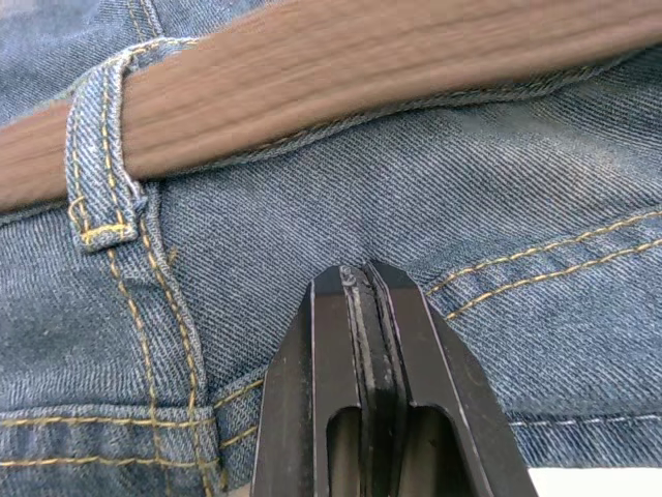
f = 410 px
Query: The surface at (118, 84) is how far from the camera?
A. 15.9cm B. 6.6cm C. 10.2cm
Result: C
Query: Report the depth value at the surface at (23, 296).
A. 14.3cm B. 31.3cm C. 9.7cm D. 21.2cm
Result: C
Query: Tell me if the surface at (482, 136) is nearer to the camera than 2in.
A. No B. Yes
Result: A
